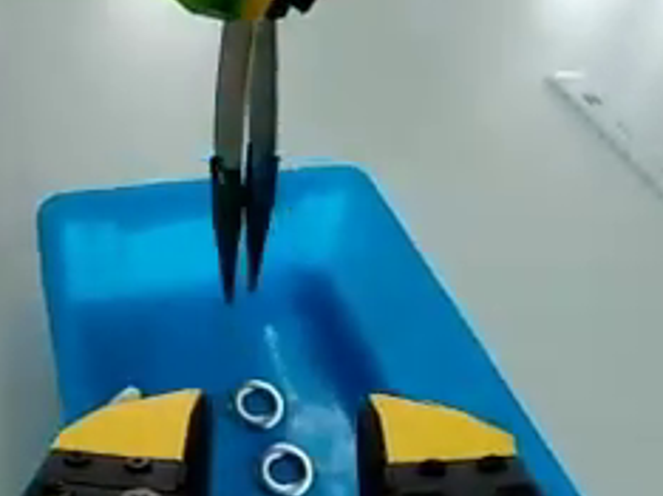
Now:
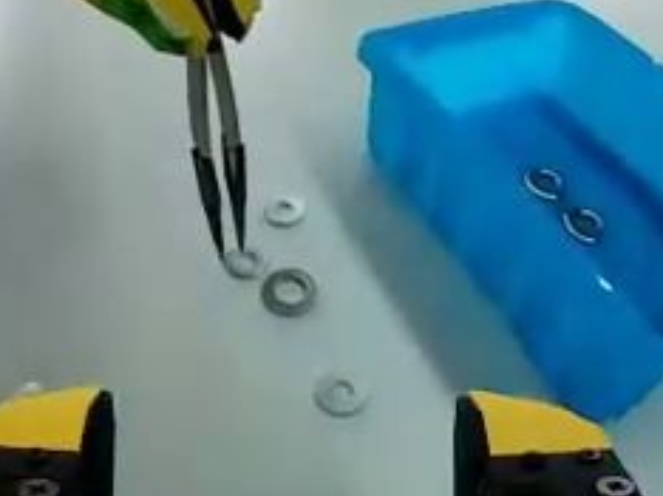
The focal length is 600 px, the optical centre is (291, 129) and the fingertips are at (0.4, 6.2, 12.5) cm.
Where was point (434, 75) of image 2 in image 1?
[133, 254]
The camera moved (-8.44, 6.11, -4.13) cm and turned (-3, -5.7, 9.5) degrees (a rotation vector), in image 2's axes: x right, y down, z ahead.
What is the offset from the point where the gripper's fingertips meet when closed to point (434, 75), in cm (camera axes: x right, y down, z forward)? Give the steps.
In image 1: (133, 254)
Lens distortion: small
Without the rotation = (133, 254) rotated by (3, 5.7, -9.5) degrees = (216, 238)
Parallax in x = 216 - 434 = -218 px
Pixels from centre = 216 - 291 = -75 px
Depth = (focal length * move right - pixels from centre * move ahead) / parallax = (600 * (-8.44) - (-75) * (-4.13)) / (-218) = (-5064 - 309.75) / (-218) = -5373.75 / (-218) = 24.7 cm
Right of the camera: about 6.0 cm
Down from the camera: about -2.3 cm
From the fingertips = (right, down, depth) - fingertips = (6.0, -2.3, 24.7) - (0.4, 6.2, 12.5) = (5.6, -8.5, 12.2) cm
Between the fingers? no
